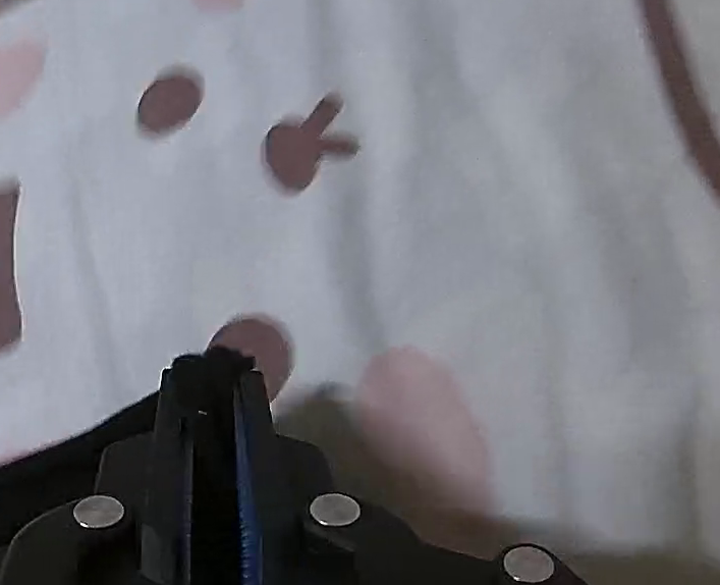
Checking: how far is the spot at pixel 545,267 from my camera right now? Tell me briefly.
Estimated at 14.9cm.
How far from the spot at pixel 417,574 is the spot at pixel 545,267? Tell me briefly.
About 9.4cm, straight-line.
Between the spot at pixel 434,228 and the spot at pixel 592,319, what's the distance? Tell me briefly.
Around 4.6cm.
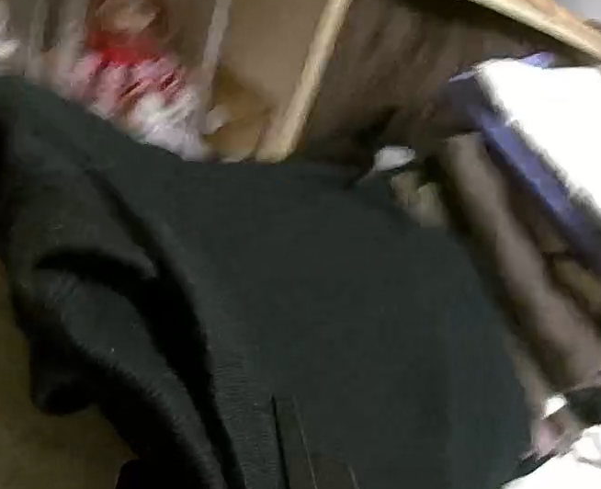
Checking: how far is the spot at pixel 258,46 from my camera right now? Tell me briefly.
Estimated at 51.4cm.
How far from the spot at pixel 96,17 is the spot at pixel 596,467? Tell me briefly.
About 60.4cm, straight-line.
Between the spot at pixel 258,46 and the spot at pixel 596,476, what's the distance? Tell me briefly.
Around 51.7cm.
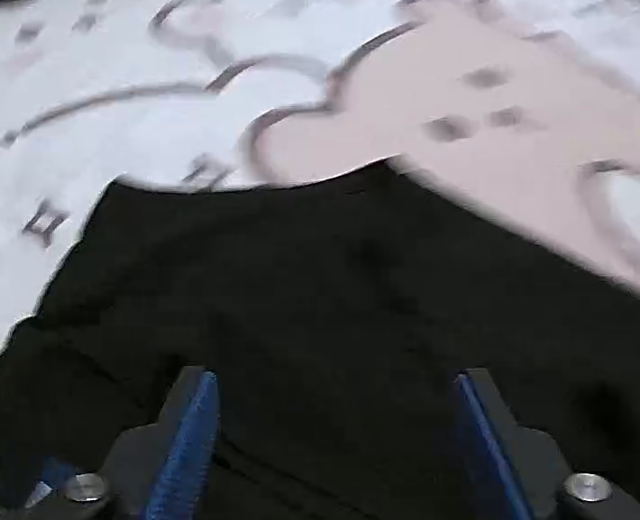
Checking: how far is the spot at pixel 309,366 from my camera right now? Tell me briefly.
Estimated at 24.3cm.
How far from the spot at pixel 498,338 is the spot at pixel 57,322? Tell me briefly.
About 21.7cm, straight-line.
Between the spot at pixel 264,79 and the spot at pixel 96,58, what's the distance? Tell me briefly.
Around 15.1cm.
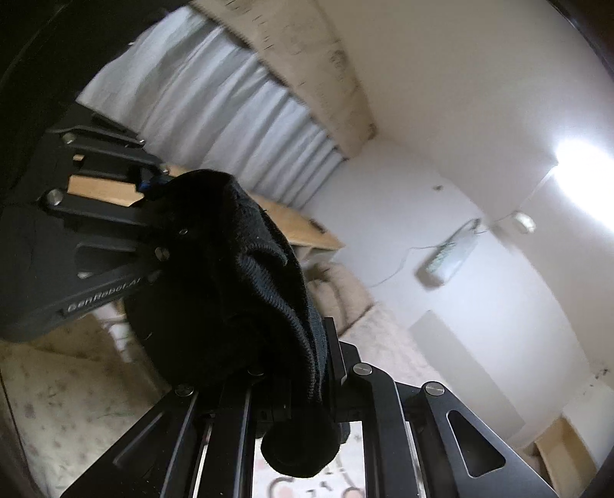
Checking: how far is the spot at pixel 372,343 from my camera right now? Tell me briefly.
Estimated at 83.3cm.
How far from the spot at pixel 274,204 is the spot at pixel 421,169? Tell me briefly.
About 78.2cm, straight-line.
Between the spot at pixel 372,343 and the spot at pixel 279,416, what's the distance? Tell me briefly.
Around 84.9cm.
